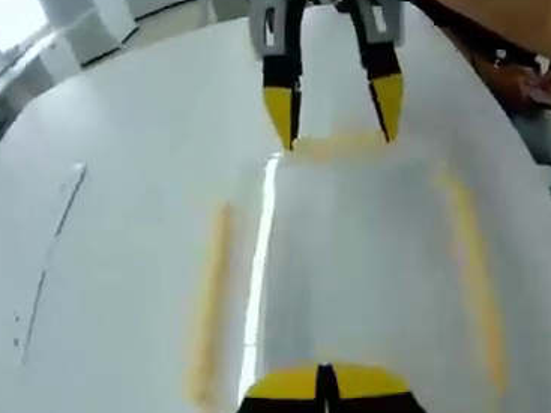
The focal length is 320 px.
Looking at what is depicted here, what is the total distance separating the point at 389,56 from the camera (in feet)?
0.577

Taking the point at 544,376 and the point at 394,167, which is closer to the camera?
the point at 544,376

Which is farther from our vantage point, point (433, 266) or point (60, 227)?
point (60, 227)

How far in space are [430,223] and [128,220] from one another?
30.2cm

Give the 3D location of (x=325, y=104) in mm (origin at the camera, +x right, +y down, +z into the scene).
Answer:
(57, -123, 362)

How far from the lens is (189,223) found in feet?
0.979

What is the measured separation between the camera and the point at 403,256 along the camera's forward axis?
0.228 metres

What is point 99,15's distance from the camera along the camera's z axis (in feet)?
9.421

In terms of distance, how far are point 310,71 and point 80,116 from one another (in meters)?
0.467

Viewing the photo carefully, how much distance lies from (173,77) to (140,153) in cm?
19.8

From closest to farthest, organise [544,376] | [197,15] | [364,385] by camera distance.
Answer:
[364,385] < [544,376] < [197,15]

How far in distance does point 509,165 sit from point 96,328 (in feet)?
1.430

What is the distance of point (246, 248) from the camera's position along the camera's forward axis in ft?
0.873

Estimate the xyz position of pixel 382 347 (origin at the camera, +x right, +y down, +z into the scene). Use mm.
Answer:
(70, 97, 192)

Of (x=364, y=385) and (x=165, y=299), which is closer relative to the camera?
(x=364, y=385)

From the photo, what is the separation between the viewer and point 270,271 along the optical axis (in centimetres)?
24.8

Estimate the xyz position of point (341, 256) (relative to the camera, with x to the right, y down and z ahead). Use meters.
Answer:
(0.051, 0.039, 0.241)

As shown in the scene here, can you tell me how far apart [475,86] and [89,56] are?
4427mm

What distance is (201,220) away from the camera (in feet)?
0.976

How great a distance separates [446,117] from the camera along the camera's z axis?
0.308 metres

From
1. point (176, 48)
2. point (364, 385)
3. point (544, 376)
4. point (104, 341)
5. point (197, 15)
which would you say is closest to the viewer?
point (364, 385)

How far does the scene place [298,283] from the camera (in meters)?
0.236

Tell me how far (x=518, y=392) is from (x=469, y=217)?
5.99 inches
